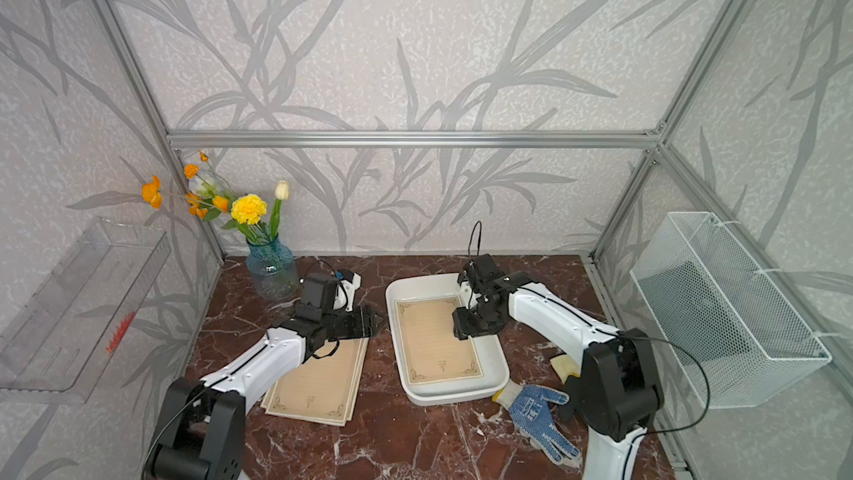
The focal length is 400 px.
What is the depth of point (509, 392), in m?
0.936
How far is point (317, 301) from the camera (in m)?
0.708
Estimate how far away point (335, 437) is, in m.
0.880
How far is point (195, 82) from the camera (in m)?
0.873
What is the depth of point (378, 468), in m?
0.835
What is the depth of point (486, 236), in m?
1.234
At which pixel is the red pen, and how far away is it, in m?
(123, 325), 0.679 m
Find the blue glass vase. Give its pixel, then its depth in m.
(271, 266), 1.038 m
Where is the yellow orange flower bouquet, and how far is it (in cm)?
(206, 192), 101.7 cm
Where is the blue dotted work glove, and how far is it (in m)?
(530, 405), 0.917 m
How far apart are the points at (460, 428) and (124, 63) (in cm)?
104.5
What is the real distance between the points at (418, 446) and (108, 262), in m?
0.745
